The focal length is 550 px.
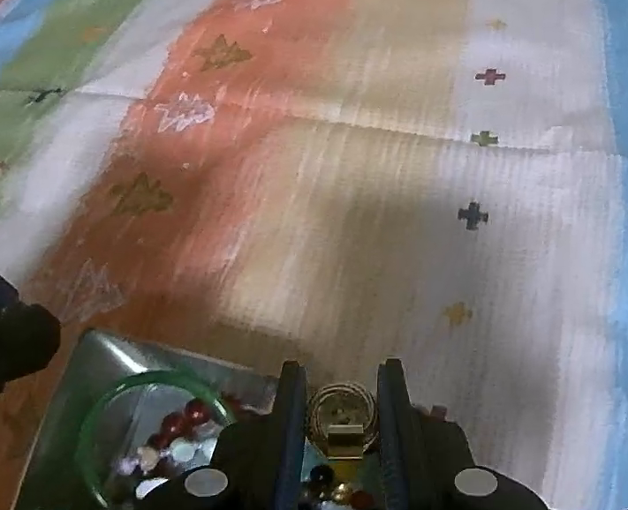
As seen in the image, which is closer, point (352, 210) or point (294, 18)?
point (352, 210)

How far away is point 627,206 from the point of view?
266 mm

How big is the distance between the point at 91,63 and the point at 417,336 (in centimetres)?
32.8

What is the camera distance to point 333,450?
12.5 centimetres

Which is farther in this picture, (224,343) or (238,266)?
(238,266)

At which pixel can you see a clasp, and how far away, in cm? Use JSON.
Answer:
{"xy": [344, 421], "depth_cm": 12.7}

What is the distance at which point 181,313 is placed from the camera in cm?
27.2

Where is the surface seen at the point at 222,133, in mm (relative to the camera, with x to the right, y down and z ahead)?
(-58, -76, 331)

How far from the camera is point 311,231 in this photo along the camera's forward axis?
0.949 ft

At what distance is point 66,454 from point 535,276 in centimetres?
23.2

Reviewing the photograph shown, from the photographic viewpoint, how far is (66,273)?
11.28 inches

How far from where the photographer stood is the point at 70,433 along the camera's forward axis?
0.196 m

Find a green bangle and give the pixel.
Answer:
(105, 425)

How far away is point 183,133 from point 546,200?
22.3cm

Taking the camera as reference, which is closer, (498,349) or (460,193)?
(498,349)

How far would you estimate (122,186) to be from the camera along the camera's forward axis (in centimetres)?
31.8

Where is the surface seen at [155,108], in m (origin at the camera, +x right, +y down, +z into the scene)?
(-0.109, -0.099, 0.350)

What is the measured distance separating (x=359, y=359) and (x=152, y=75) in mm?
257

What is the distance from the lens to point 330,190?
11.85 inches
